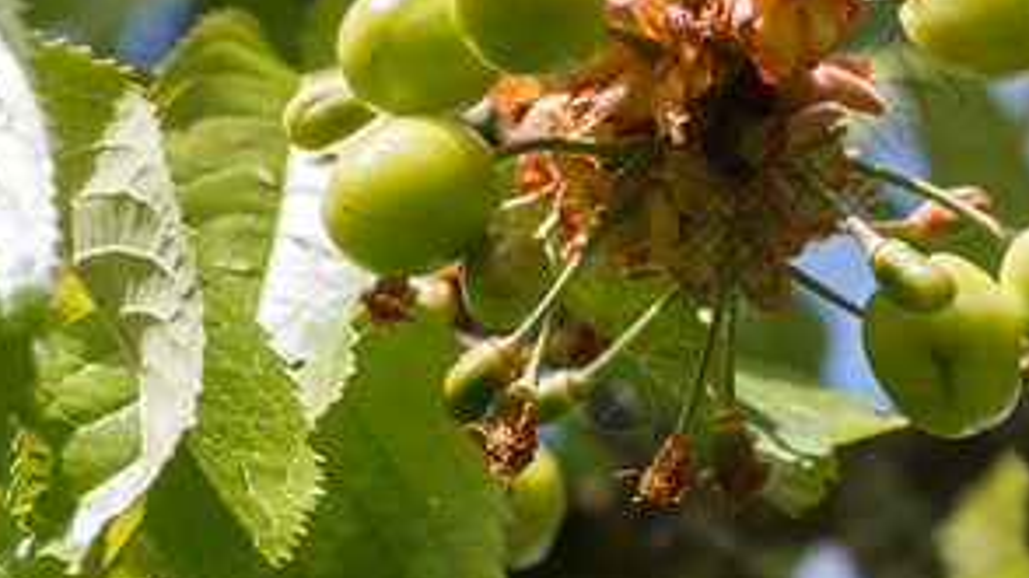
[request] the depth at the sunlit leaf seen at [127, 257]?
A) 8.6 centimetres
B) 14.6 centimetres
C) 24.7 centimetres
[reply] B) 14.6 centimetres
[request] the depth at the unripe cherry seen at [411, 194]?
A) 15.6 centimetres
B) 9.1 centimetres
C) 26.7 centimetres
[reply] A) 15.6 centimetres
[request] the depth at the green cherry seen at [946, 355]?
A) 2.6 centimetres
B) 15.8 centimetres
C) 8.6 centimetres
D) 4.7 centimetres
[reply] B) 15.8 centimetres
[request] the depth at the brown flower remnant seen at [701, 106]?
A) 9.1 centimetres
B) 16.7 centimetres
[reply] B) 16.7 centimetres
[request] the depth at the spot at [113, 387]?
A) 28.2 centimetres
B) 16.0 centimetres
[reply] B) 16.0 centimetres
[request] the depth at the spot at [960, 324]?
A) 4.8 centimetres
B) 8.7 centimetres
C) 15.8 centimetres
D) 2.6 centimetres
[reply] C) 15.8 centimetres
